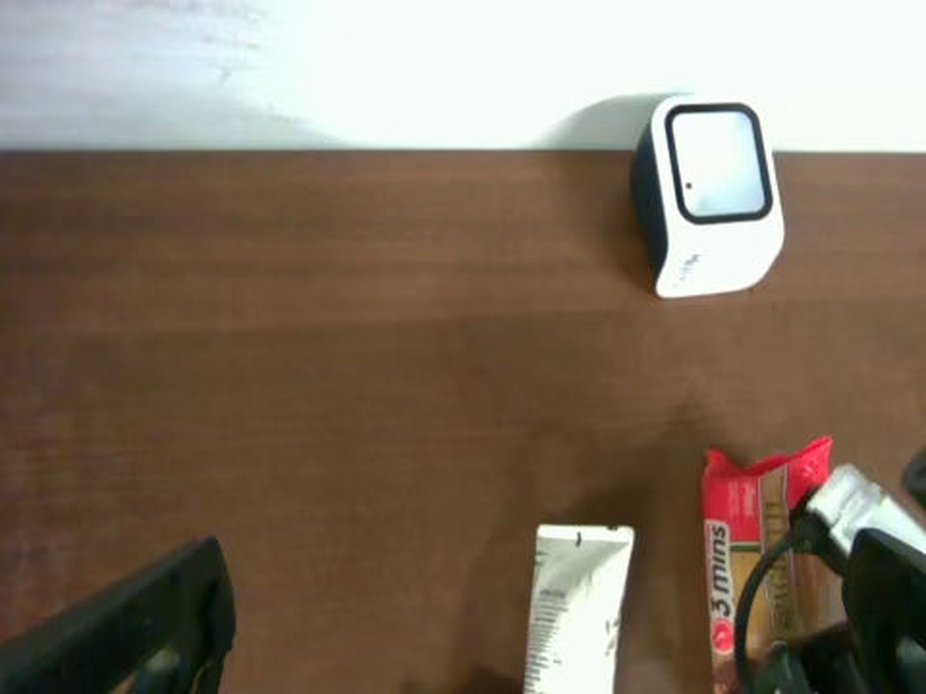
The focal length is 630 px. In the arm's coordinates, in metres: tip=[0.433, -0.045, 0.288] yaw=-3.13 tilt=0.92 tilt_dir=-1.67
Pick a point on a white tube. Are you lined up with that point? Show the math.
White tube: pixel (581, 550)
Going straight down, the gripper lands at: (465, 630)
Error right in the picture ≈ 0.058 m
Error up in the picture ≈ 0.039 m
Picture right, in the arm's axes = (cos(yaw), sin(yaw)) = (cos(-3.13), sin(-3.13)) = (-1.000, -0.012)
Picture up, in the arm's axes = (-sin(yaw), cos(yaw)) = (0.012, -1.000)
Move = error right × picture right + error up × picture up = 0.058 × (-1.000, -0.012) + 0.039 × (0.012, -1.000) = (-0.058, -0.040) m
New position = tip + move = (0.433, -0.045) + (-0.058, -0.040) = (0.375, -0.085) m
Distance to move = √((-0.058)² + (-0.040)²) = 0.070 m
Lined up (within 0.02 m)? 0.070 ≥ 0.02, so no
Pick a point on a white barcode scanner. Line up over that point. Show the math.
White barcode scanner: pixel (705, 191)
Going straight down, the gripper lands at: (465, 630)
Error right in the picture ≈ 0.149 m
Error up in the picture ≈ 0.282 m
Picture right, in the arm's axes = (cos(yaw), sin(yaw)) = (cos(-3.13), sin(-3.13)) = (-1.000, -0.012)
Picture up, in the arm's axes = (-sin(yaw), cos(yaw)) = (0.012, -1.000)
Move = error right × picture right + error up × picture up = 0.149 × (-1.000, -0.012) + 0.282 × (0.012, -1.000) = (-0.146, -0.284) m
New position = tip + move = (0.433, -0.045) + (-0.146, -0.284) = (0.287, -0.329) m
Distance to move = √((-0.146)² + (-0.284)²) = 0.319 m
Lined up to begin with (within 0.02 m)? 0.319 ≥ 0.02, so no
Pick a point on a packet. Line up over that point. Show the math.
Packet: pixel (753, 494)
Going straight down, the gripper lands at: (465, 630)
Error right in the picture ≈ 0.158 m
Error up in the picture ≈ 0.071 m
Picture right, in the arm's axes = (cos(yaw), sin(yaw)) = (cos(-3.13), sin(-3.13)) = (-1.000, -0.012)
Picture up, in the arm's axes = (-sin(yaw), cos(yaw)) = (0.012, -1.000)
Move = error right × picture right + error up × picture up = 0.158 × (-1.000, -0.012) + 0.071 × (0.012, -1.000) = (-0.157, -0.073) m
New position = tip + move = (0.433, -0.045) + (-0.157, -0.073) = (0.276, -0.118) m
Distance to move = √((-0.157)² + (-0.073)²) = 0.173 m
Lined up to begin with (within 0.02 m)? 0.173 ≥ 0.02, so no
